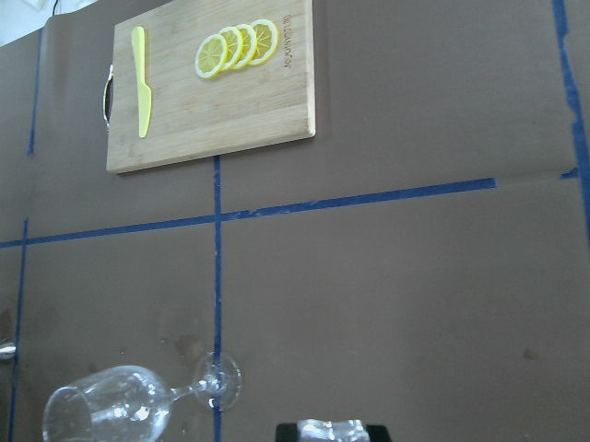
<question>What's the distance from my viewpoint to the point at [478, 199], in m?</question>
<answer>0.409 m</answer>
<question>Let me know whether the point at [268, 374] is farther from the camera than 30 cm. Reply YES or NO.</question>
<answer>YES</answer>
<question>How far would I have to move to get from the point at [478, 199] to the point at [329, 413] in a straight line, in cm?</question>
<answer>26.5 cm</answer>
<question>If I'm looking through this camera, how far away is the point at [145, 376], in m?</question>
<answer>0.383 m</answer>
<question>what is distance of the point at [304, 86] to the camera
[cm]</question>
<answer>49.5 cm</answer>
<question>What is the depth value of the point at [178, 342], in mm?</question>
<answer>544 mm</answer>
